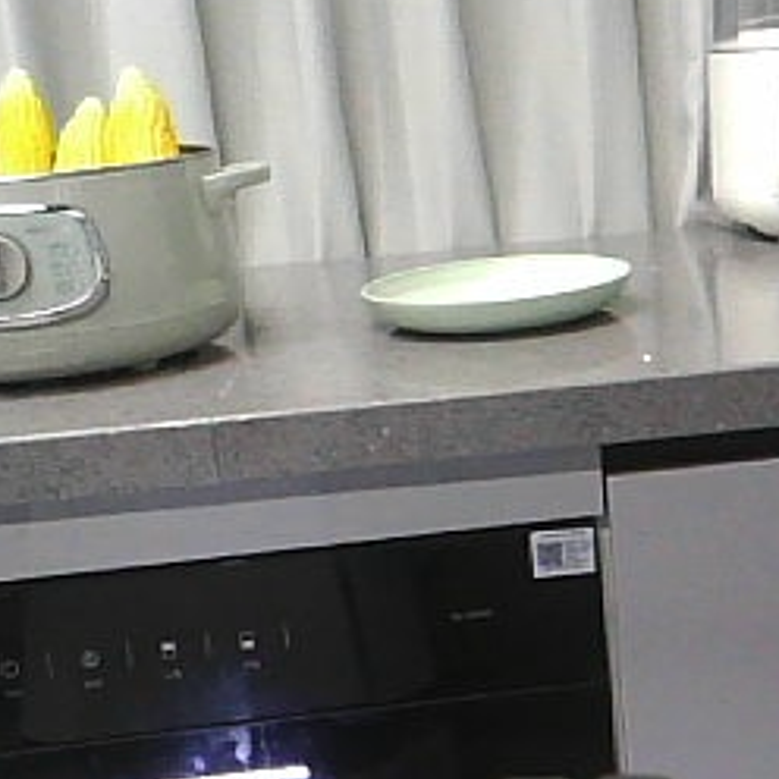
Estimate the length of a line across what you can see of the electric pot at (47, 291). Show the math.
Physical size ~ 12.4 cm
Endpoints: (38, 177), (55, 374)
Apparent size = sqrt((55 - 38)**2 + (374 - 177)**2) = 198 px
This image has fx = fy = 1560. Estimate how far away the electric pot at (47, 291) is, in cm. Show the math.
Distance = focal length * physical size / apparent size = 1560 * 12.4 / 198 = 97.7 cm
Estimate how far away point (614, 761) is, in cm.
102.6
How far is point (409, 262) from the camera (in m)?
1.480
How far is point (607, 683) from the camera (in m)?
1.010
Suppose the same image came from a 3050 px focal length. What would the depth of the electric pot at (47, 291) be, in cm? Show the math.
Distance = focal length * physical size / apparent size = 3050 * 12.4 / 198 = 191.0 cm
